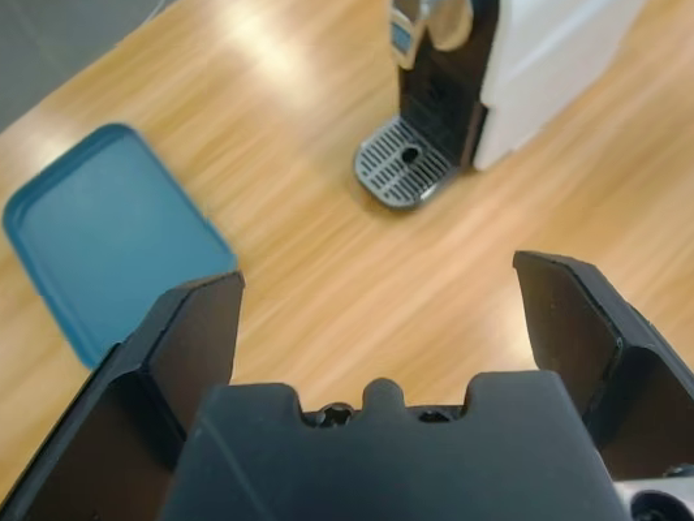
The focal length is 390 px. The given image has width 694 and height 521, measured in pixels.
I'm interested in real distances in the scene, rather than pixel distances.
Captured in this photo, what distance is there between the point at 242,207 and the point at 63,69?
1.658 meters

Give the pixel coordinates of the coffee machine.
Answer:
(517,42)

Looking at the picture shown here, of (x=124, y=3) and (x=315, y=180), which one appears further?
(x=124, y=3)

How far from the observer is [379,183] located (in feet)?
1.207

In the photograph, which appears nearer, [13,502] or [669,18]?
[13,502]

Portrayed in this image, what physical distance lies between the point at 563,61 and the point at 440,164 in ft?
0.394

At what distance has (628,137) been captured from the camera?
37.1 cm

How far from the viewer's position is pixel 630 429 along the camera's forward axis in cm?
7.3

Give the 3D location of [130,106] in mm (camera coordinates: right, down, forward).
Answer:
(-240, -170, 473)

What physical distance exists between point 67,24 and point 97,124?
1651mm

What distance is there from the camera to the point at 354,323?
0.355 meters

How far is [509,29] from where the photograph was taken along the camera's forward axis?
225mm

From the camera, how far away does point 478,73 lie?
0.263 metres

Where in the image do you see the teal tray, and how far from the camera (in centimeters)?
[115, 242], 41.9 centimeters

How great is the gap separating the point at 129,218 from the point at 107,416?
401 millimetres

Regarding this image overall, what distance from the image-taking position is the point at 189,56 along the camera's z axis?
48.4cm

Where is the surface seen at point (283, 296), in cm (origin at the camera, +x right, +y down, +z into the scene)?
(-6.1, 3.5, 37.4)

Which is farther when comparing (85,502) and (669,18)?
(669,18)

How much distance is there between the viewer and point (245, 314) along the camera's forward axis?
37.5 centimetres

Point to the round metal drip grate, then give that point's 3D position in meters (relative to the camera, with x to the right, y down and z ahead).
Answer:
[408,164], at (0.058, -0.089, 0.370)
